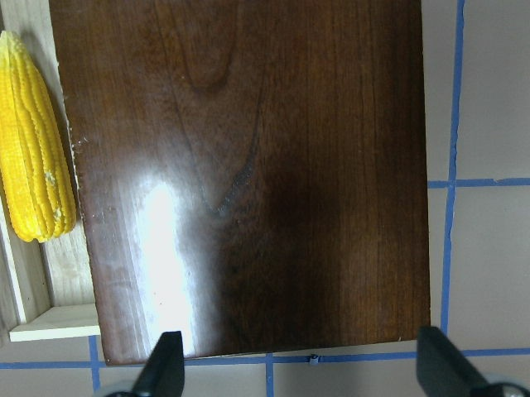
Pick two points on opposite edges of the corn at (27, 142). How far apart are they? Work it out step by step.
Real size ≈ 19.3 cm
Edge pixels: (4, 32), (48, 238)
Size in the image = √((48 − 4)² + (238 − 32)²) = 211 px
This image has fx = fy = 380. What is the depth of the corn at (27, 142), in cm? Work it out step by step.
Depth = focal length × real size ÷ size in the image = 380 × 19.3 ÷ 211 = 34.8 cm
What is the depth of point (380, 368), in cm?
53.8
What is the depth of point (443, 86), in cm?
48.3
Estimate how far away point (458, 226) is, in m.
0.510
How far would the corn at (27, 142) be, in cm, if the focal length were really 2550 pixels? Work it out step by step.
Depth = focal length × real size ÷ size in the image = 2550 × 19.3 ÷ 211 = 233.2 cm
